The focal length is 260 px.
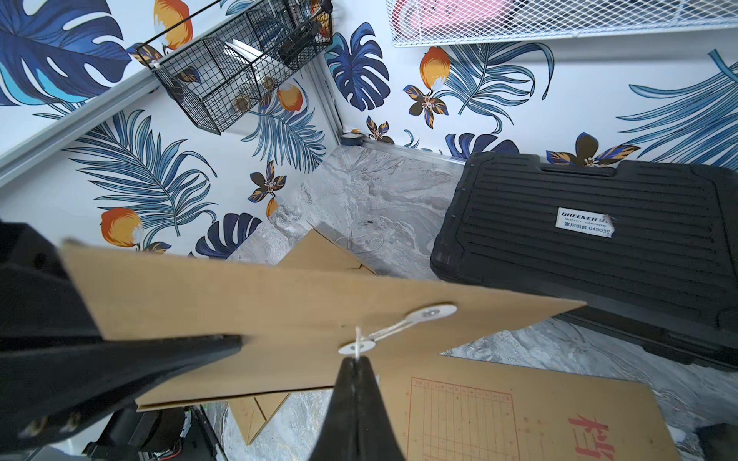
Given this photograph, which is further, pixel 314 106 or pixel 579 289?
pixel 314 106

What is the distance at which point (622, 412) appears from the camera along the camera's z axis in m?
0.317

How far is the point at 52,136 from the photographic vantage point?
432 millimetres

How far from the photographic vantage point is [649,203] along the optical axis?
38.7cm

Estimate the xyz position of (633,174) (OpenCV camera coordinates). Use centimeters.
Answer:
(45.1, -7.7, 42.1)

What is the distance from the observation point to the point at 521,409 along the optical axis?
0.347 m

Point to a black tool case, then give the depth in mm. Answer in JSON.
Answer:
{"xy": [579, 239], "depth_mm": 385}

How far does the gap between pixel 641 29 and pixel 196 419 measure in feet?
2.600

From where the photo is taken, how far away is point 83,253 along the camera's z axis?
0.199 feet

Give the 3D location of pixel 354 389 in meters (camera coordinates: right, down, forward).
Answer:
(-0.001, 0.045, 0.076)

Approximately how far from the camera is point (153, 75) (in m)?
0.511

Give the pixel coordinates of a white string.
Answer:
(389,328)

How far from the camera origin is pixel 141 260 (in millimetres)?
67

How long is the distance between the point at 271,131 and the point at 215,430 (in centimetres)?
66.4

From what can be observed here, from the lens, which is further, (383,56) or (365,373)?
(383,56)

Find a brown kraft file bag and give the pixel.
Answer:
(279, 304)

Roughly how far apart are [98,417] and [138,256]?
102mm

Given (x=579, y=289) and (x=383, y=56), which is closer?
(x=579, y=289)

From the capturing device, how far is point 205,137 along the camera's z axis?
63.2 centimetres

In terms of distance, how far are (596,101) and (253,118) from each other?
0.742 meters
